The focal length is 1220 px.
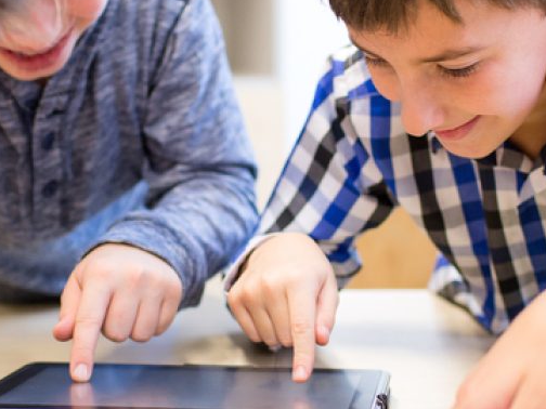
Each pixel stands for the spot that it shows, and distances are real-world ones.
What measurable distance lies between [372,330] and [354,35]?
0.97ft

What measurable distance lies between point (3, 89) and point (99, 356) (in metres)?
0.36

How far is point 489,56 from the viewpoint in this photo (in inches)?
38.4

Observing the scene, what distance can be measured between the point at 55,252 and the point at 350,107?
1.31 feet

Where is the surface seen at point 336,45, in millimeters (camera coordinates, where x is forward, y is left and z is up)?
(2285, -119, 297)

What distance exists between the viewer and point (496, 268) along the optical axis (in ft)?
4.00

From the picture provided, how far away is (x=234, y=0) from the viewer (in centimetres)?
259

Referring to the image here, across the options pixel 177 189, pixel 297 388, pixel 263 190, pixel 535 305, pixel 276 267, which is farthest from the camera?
pixel 263 190

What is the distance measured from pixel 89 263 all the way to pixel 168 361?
0.36 ft

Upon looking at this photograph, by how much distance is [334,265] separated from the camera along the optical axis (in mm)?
1247

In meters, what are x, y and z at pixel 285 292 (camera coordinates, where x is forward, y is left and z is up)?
(1.04, -0.01, -0.07)

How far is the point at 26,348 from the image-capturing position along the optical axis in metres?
1.09

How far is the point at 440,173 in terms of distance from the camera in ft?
3.96

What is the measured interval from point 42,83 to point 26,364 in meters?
0.37

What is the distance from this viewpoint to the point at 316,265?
1.08 meters

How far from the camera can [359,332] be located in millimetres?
1138

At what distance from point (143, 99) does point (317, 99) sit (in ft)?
0.62

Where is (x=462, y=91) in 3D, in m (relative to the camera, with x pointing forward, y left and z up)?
(0.99, -0.15, 0.09)

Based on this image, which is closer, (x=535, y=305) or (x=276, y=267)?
(x=535, y=305)

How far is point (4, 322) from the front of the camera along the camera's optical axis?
1.20 meters

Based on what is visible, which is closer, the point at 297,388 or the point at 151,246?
the point at 297,388

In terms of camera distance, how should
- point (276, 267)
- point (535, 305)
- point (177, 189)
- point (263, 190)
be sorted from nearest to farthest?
1. point (535, 305)
2. point (276, 267)
3. point (177, 189)
4. point (263, 190)
